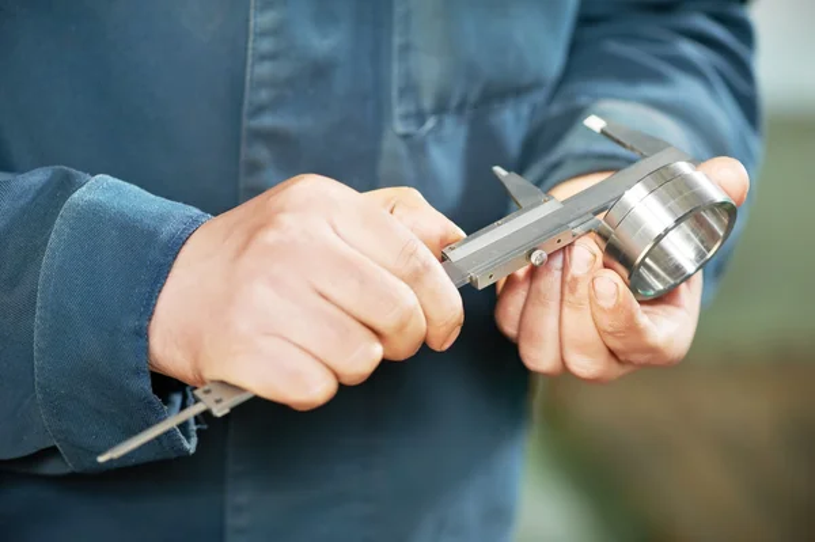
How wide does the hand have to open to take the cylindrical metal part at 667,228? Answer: about 5.4 cm
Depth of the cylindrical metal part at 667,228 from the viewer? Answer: about 51.2 cm
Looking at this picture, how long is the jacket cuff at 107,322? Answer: about 11.4 cm
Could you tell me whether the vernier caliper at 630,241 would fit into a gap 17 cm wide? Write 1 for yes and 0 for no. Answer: 1
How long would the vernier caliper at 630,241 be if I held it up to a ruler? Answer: about 27.8 cm
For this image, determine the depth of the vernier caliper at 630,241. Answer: about 51.6 cm
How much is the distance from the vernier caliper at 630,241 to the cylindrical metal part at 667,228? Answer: about 1.6 cm
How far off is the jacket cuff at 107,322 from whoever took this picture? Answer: about 48.8 cm
